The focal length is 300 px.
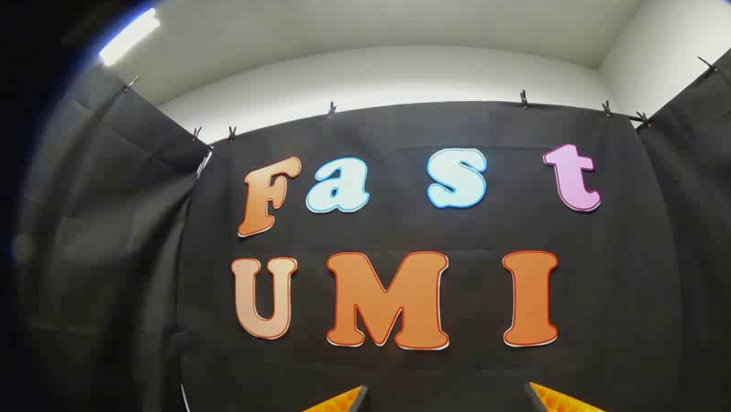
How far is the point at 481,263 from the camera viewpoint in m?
0.763

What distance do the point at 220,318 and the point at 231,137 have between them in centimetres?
105.6

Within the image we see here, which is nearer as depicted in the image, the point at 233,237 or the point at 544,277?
the point at 544,277

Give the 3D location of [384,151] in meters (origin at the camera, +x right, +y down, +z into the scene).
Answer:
(0.061, -0.229, 1.081)

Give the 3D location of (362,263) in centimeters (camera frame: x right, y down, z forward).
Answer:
(-1.1, 19.3, 87.5)

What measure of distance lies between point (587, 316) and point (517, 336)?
0.712 feet

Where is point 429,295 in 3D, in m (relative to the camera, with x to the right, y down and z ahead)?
(0.169, 0.277, 0.763)

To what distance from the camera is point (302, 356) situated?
2.619 ft

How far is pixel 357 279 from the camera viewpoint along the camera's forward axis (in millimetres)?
856

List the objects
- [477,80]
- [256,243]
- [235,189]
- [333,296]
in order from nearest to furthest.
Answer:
1. [333,296]
2. [256,243]
3. [235,189]
4. [477,80]

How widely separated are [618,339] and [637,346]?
2.80 inches

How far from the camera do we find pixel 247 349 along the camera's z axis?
876 millimetres

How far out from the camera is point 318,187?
1089 mm

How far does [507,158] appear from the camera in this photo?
0.917 meters

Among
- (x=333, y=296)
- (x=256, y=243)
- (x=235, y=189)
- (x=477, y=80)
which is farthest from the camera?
(x=477, y=80)

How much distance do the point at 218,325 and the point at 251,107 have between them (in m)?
1.433

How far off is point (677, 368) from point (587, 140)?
0.982 meters

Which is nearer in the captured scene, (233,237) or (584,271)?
(584,271)

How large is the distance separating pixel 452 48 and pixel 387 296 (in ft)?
6.141

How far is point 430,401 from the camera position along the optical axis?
0.613 meters

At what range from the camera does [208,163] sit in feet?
4.705

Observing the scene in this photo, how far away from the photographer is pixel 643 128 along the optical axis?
2.560 ft
